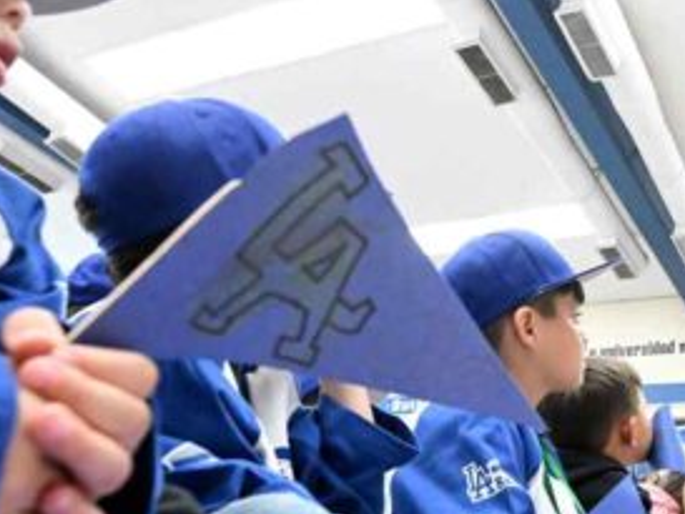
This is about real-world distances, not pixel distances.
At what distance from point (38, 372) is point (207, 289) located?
0.06 metres

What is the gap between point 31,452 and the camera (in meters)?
0.30

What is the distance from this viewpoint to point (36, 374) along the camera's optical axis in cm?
31

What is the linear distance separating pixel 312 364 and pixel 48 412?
98mm

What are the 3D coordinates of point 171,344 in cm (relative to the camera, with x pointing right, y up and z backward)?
(-5, -3, -33)

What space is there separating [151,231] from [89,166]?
4.1 inches

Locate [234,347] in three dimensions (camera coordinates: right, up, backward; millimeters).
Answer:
(-36, -34, -343)

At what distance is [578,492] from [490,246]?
1.43ft

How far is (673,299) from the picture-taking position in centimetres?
600

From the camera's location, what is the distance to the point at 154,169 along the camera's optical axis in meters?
0.80

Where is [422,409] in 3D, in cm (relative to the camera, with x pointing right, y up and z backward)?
(10, -18, -105)

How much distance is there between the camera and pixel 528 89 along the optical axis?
137 inches

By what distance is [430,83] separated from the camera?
3.89 metres

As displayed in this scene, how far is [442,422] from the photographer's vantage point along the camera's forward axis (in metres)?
0.97

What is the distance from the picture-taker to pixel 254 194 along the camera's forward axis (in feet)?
1.12

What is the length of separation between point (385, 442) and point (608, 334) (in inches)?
224

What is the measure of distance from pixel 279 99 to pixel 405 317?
12.7 ft

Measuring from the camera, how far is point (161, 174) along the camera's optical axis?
798mm
